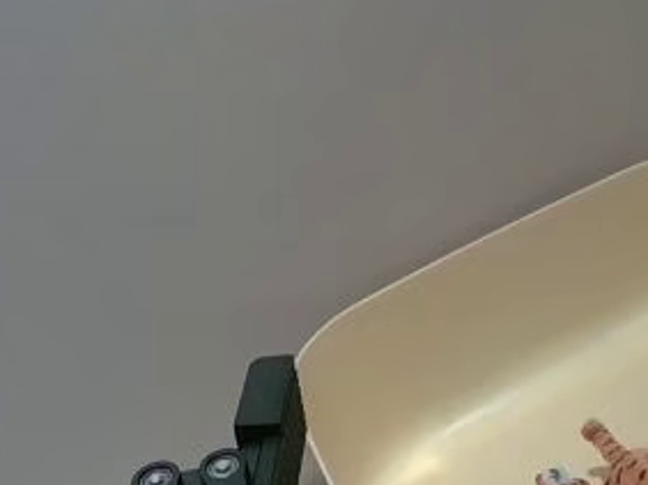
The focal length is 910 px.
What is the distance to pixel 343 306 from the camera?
1.332 feet

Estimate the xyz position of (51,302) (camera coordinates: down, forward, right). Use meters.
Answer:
(0.022, 0.361, -0.101)

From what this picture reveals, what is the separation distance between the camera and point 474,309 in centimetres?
40.4

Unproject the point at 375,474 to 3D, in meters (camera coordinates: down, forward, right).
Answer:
(0.097, 0.387, 0.023)

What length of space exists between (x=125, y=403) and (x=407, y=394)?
11.7cm

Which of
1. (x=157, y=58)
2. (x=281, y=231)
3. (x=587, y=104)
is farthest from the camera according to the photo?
(x=587, y=104)

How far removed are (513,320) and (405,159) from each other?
0.09 m

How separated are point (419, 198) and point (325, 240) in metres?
0.05

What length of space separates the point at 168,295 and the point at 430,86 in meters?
0.14

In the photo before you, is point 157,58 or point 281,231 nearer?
point 157,58

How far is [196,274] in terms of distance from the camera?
0.38 m

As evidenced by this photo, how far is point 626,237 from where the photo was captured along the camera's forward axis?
16.55 inches

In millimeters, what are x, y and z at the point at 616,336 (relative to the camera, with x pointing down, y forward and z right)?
(45, 422, 140)

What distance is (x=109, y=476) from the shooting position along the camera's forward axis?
39.2 cm

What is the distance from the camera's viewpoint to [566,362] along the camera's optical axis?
0.42 m

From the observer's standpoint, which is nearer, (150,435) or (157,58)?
(157,58)

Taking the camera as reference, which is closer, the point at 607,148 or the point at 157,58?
the point at 157,58

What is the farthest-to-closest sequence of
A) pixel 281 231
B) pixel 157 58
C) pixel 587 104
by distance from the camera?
pixel 587 104
pixel 281 231
pixel 157 58

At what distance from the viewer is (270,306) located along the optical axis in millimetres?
393

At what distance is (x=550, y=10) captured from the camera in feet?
1.29

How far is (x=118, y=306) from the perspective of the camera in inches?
14.60

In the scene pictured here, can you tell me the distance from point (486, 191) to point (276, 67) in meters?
0.12

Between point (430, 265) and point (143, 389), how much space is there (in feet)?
0.42
